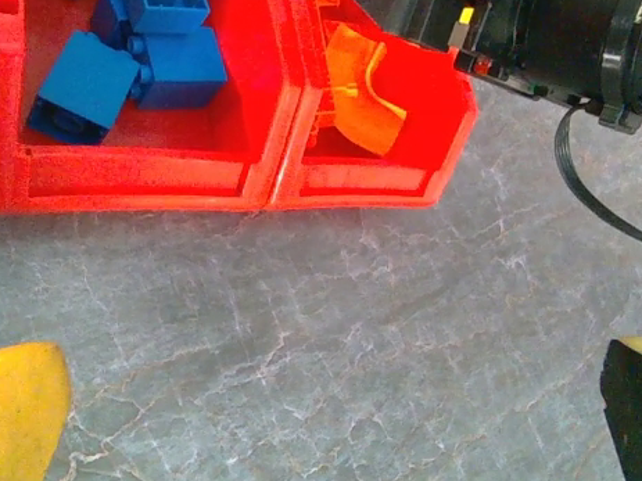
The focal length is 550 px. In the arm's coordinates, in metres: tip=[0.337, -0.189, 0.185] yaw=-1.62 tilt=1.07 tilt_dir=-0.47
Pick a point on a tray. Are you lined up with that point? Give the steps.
Tray: pixel (137, 178)
Where the gripper would land if lowered vertically: (83, 412)
Error right in the picture ≈ -0.004 m
Error up in the picture ≈ 0.088 m
Picture right, in the arm's axes = (cos(yaw), sin(yaw)) = (cos(-1.62), sin(-1.62)) = (-0.049, -0.999)
Picture up, in the arm's axes = (-sin(yaw), cos(yaw)) = (0.999, -0.049)
Move = error right · picture right + error up · picture up = -0.004 · (-0.049, -0.999) + 0.088 · (0.999, -0.049) = (0.088, 0.000) m
Goal = tip + move = (0.337, -0.189) + (0.088, 0.000) = (0.425, -0.189) m
Length of the move = √(0.088² + 0.000²) = 0.088 m
Lined up (within 0.02 m)? 0.088 ≥ 0.02, so no
